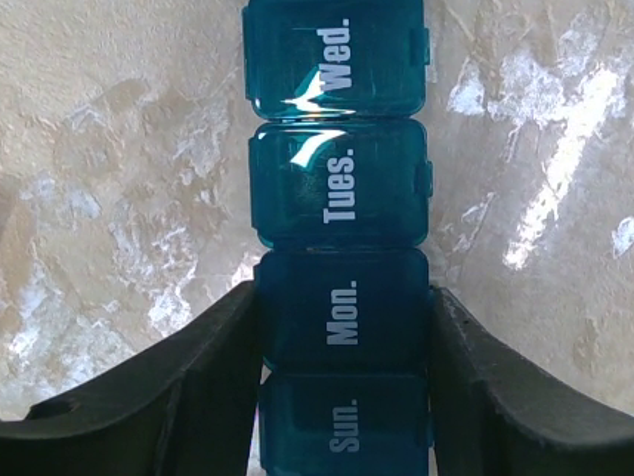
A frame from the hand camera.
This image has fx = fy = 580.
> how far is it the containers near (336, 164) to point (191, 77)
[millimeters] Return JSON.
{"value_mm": 52}
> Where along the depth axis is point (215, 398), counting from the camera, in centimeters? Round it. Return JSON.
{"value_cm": 10}
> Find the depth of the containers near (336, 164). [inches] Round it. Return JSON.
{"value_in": 5}
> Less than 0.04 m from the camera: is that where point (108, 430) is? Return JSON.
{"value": false}
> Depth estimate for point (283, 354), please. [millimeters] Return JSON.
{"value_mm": 134}
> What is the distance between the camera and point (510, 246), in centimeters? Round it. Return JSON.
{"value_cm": 15}
